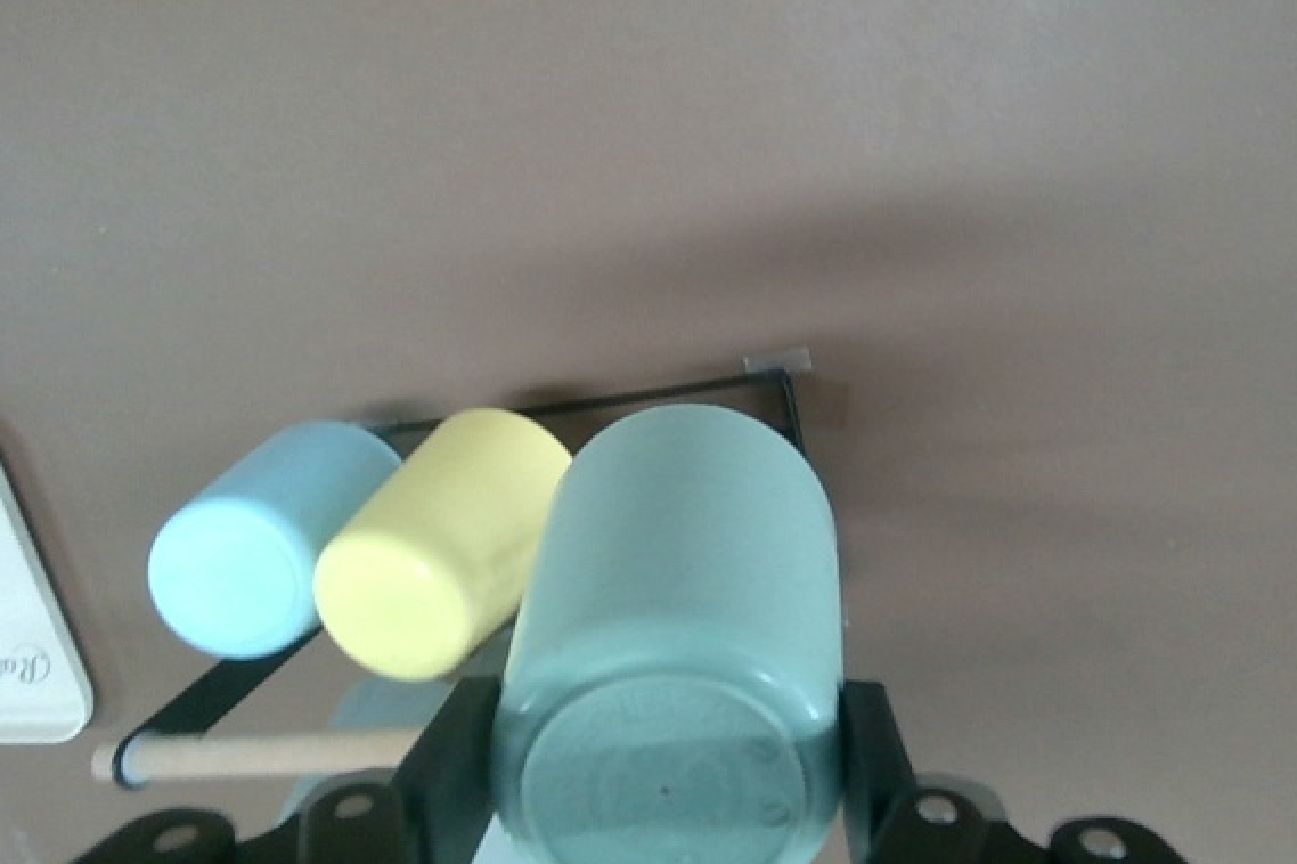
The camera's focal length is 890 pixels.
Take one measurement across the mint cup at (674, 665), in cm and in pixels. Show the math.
True size ≈ 5.6 cm
Edge pixels: (506, 662), (841, 669)
Size in pixels = √((841 - 506)² + (669 - 662)²) = 335 px
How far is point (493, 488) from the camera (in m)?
0.308
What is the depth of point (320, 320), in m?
0.434
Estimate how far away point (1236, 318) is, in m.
0.362
